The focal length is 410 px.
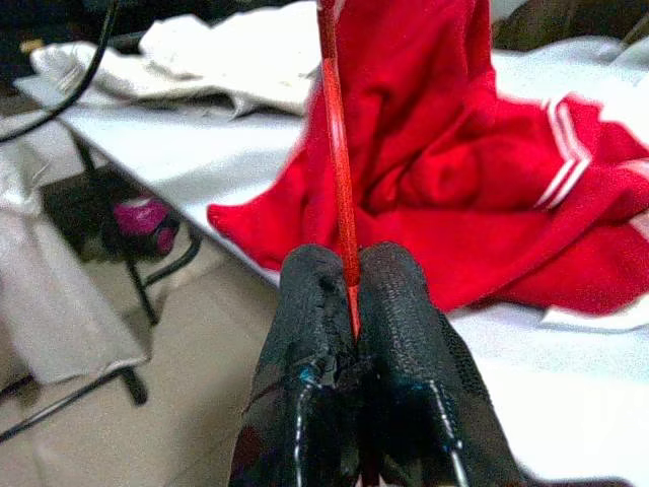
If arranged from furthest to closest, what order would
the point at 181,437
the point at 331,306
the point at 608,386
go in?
the point at 181,437 → the point at 608,386 → the point at 331,306

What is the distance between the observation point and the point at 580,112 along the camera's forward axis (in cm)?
29.3

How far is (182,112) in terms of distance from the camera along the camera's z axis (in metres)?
0.56

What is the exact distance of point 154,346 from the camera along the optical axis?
1081mm

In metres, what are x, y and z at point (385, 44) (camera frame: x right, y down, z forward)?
(0.032, -0.104, 0.222)

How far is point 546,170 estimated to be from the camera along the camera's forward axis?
0.731ft

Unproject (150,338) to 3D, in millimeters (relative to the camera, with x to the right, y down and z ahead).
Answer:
(-472, 271, 1104)

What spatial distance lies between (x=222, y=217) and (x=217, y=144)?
7.85 inches

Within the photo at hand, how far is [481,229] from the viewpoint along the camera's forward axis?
0.780 ft

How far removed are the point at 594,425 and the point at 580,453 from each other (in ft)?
0.05

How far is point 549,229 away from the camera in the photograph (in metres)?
0.21

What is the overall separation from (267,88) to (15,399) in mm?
962

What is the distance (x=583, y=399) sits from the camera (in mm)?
188

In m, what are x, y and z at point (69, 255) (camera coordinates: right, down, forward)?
(-0.483, 0.034, 0.772)

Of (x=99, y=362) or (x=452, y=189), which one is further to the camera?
(x=99, y=362)

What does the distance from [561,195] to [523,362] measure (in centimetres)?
9.0

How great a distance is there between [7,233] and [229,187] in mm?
589

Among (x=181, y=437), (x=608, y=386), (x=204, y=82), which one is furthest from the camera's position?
(x=181, y=437)

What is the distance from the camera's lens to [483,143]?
0.24m

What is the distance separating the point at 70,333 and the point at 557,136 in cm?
97.1

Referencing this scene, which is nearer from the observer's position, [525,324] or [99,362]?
[525,324]

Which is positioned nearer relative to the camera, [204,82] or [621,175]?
[621,175]

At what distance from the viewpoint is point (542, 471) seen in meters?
0.17
